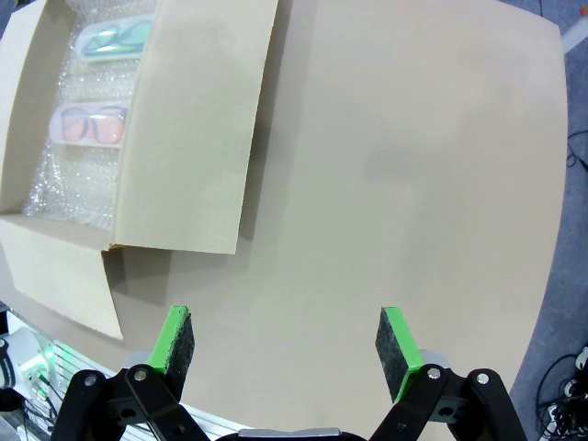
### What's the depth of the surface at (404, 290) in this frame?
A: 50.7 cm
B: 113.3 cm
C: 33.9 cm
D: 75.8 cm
C

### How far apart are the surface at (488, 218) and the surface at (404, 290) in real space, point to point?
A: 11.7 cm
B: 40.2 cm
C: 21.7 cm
A

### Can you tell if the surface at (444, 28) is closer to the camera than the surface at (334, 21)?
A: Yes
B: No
A

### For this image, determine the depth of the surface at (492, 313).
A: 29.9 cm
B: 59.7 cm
A

